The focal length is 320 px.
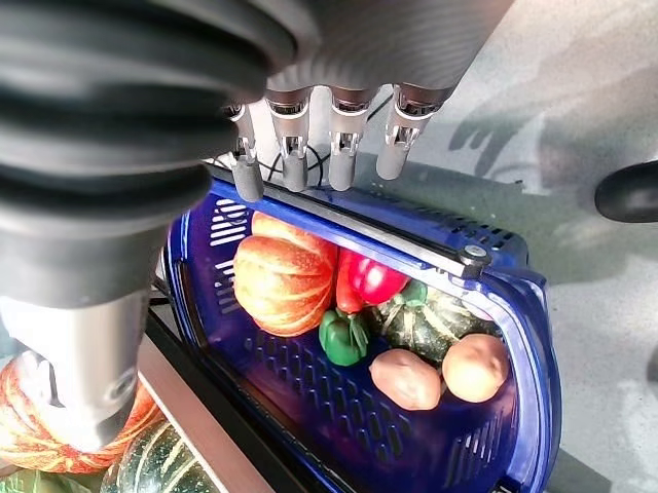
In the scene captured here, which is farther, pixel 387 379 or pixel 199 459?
pixel 387 379

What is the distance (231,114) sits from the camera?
115mm

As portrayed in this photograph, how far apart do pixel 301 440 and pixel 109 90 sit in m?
0.43

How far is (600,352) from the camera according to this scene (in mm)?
486

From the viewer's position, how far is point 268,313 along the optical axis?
44.3 cm

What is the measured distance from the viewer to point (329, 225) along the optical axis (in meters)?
0.26

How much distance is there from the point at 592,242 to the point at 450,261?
1.284ft

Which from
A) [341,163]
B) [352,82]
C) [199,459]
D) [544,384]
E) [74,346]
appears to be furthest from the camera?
[199,459]

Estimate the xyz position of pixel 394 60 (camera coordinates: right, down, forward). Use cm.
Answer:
(1.9, -4.9, 7.8)

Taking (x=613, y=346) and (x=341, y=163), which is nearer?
(x=341, y=163)

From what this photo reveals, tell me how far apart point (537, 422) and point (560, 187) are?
1.232 feet

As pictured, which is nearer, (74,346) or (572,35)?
(74,346)

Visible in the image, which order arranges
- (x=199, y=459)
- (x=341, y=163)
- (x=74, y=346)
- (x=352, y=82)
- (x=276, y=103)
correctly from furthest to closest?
(x=199, y=459), (x=341, y=163), (x=276, y=103), (x=352, y=82), (x=74, y=346)

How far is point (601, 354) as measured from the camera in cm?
48.5

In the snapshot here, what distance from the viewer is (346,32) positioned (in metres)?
0.07

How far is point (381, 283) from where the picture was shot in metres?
0.40

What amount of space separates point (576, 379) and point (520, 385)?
0.42 metres

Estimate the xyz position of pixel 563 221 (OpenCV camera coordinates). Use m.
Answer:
(0.355, -0.061, 0.464)

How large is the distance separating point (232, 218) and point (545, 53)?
0.48m

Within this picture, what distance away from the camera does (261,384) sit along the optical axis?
470 millimetres

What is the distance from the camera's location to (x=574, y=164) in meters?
0.44

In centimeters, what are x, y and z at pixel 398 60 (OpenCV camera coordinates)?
(2.0, -4.9, 7.8)

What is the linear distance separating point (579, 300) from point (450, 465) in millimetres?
324
